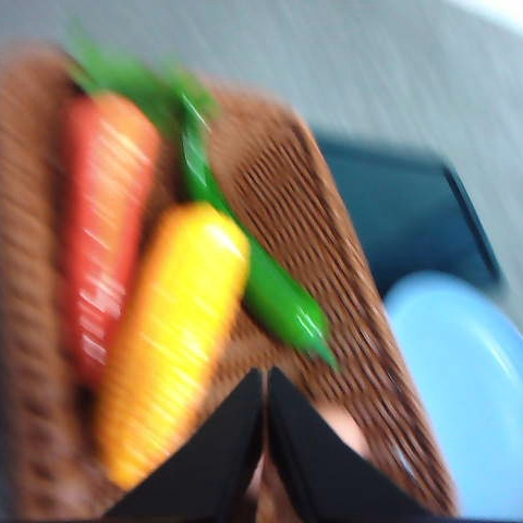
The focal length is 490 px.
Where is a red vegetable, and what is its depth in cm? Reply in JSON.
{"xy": [112, 142], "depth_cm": 24.0}
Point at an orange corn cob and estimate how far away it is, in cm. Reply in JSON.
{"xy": [185, 302], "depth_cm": 23.3}
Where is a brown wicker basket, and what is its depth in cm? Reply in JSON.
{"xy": [272, 173], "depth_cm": 34.2}
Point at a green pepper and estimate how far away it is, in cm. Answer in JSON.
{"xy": [277, 300], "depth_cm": 28.4}
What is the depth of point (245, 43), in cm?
46.6
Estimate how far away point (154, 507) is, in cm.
6.9
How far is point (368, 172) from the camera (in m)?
0.466
